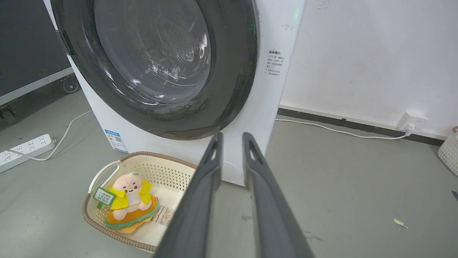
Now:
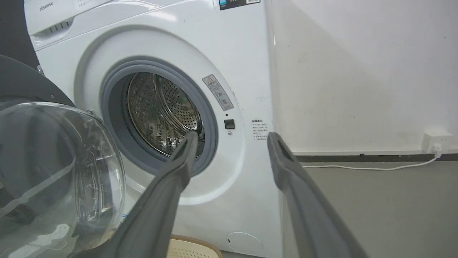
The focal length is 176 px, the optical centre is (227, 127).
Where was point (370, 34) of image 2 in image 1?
out of view
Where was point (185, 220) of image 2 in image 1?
[174, 145]
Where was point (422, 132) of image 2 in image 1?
[403, 111]
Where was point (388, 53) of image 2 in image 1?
[406, 23]
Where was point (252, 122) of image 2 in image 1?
[268, 52]
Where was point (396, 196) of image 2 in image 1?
[361, 159]
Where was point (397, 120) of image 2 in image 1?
[386, 94]
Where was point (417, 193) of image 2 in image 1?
[379, 160]
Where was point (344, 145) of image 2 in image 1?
[331, 107]
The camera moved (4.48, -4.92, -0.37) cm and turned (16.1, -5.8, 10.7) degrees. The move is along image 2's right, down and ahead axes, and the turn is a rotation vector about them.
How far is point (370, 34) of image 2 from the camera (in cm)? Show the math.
In image 1: out of view, so can't triangulate
Depth ≈ 64.2 cm
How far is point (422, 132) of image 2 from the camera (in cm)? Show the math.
In image 1: (403, 111)
Lens distortion: too large to triangulate
Depth ≈ 74.2 cm
